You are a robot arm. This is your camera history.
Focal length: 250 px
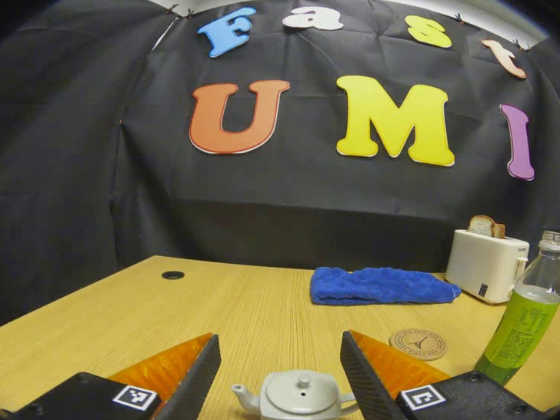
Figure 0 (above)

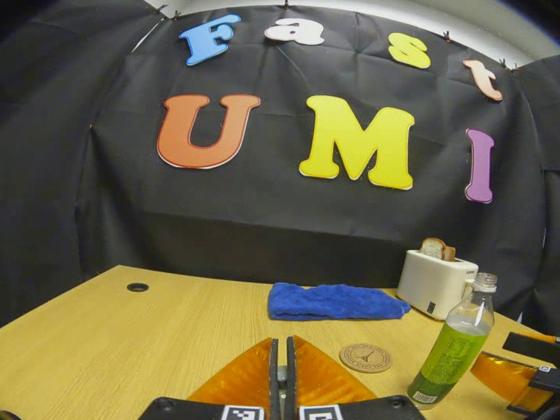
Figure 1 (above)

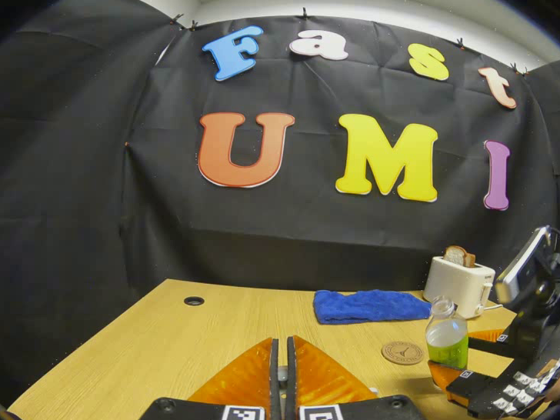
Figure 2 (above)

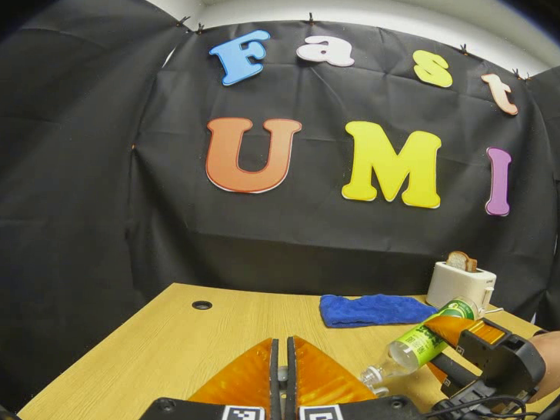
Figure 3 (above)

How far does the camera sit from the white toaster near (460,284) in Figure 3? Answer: About 50.0 cm.
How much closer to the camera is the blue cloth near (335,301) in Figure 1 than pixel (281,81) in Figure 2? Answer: 27.8 cm.
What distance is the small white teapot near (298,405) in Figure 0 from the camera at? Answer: About 9.7 cm.
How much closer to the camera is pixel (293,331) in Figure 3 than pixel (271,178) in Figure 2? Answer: 25.8 cm.
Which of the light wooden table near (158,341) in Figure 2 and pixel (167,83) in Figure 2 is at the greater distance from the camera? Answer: Pixel (167,83) in Figure 2.
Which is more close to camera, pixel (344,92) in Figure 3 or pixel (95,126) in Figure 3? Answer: Pixel (95,126) in Figure 3.
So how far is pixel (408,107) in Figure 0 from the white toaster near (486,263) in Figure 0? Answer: About 49.5 cm.
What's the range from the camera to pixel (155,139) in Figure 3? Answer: About 74.0 cm.
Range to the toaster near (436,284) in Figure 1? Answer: About 45.0 cm.
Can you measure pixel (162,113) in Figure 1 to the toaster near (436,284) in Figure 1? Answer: About 93.8 cm.
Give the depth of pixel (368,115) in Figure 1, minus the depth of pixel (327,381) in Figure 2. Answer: 57.4 cm.
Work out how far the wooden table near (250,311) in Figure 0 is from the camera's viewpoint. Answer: About 35.7 cm.
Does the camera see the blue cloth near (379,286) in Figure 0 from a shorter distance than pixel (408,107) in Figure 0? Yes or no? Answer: Yes.
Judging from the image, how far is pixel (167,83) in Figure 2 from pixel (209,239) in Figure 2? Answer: About 69.5 cm.
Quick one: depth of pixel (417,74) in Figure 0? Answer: About 56.0 cm.
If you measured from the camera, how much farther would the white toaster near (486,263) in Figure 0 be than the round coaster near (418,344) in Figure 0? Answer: About 12.6 cm.
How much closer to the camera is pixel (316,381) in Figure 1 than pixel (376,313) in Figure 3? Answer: 43.9 cm.
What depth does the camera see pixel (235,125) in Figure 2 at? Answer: About 75.8 cm.
